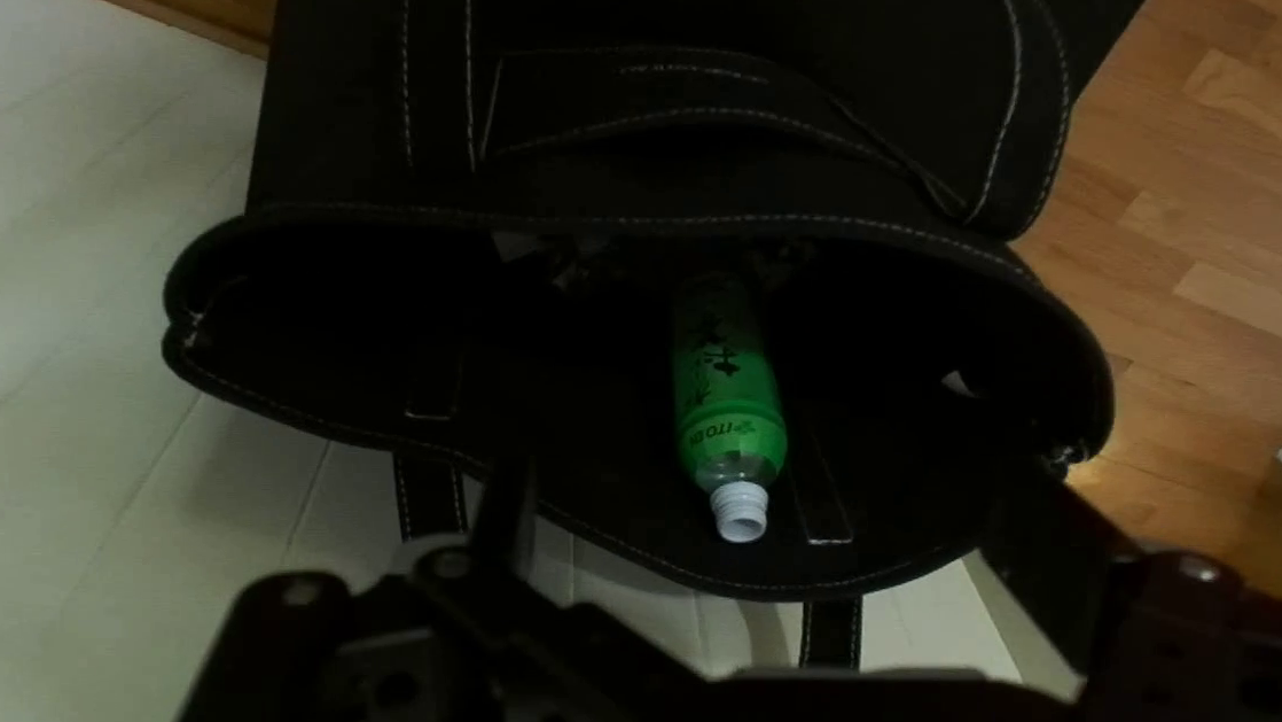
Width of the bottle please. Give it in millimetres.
Approx. 63 mm.
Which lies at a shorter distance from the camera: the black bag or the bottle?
The black bag.
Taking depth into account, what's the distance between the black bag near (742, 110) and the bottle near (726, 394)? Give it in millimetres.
Approx. 166 mm.
